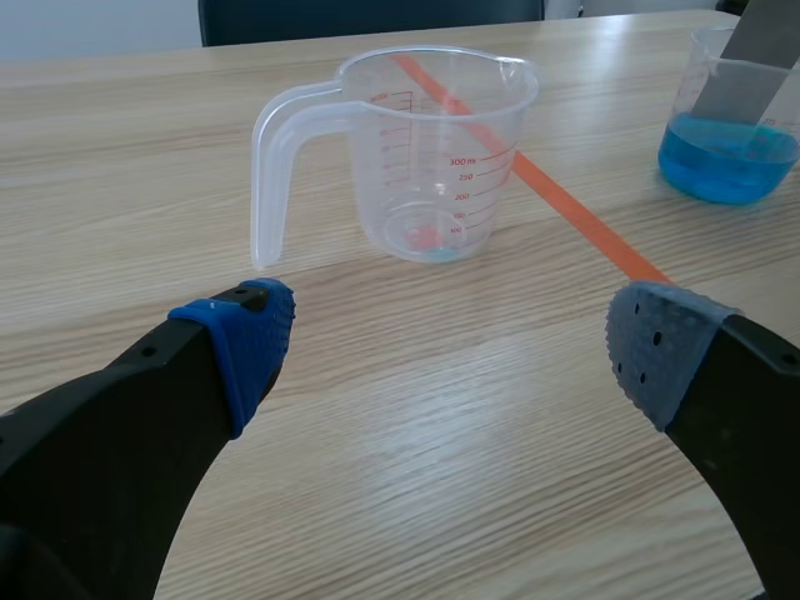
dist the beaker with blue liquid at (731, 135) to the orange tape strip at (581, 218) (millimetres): 98
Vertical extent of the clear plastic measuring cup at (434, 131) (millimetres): 86
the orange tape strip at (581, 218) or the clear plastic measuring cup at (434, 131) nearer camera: clear plastic measuring cup
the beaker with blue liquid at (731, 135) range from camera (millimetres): 288
